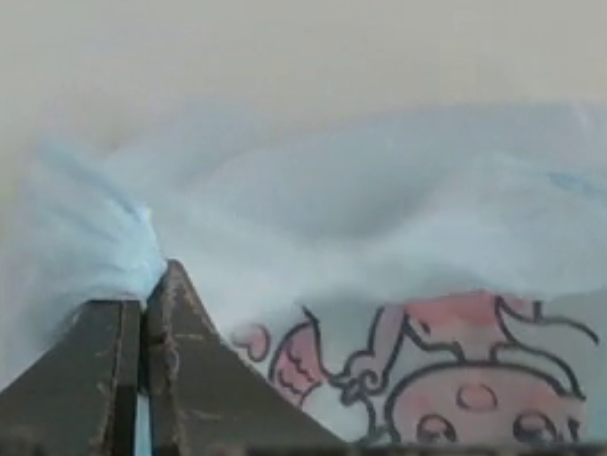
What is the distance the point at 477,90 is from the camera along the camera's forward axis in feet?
1.873

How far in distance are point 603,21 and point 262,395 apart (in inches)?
23.22

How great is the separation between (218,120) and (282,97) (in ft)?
0.143

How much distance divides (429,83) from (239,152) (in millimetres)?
136

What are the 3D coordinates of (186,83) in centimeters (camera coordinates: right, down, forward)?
(-6.8, -8.4, 51.4)

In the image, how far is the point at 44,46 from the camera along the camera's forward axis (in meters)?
0.498

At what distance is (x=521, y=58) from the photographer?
1.941ft

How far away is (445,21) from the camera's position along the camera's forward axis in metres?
0.587

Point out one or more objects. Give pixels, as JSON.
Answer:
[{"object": "plastic bag", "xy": [514, 225]}]

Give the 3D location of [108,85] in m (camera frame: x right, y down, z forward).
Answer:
(-0.111, -0.081, 0.500)

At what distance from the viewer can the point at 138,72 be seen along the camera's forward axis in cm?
50.9

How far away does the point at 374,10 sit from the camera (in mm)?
575

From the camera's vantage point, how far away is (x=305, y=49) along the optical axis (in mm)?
547

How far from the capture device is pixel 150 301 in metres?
0.124

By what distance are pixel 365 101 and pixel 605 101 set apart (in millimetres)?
160
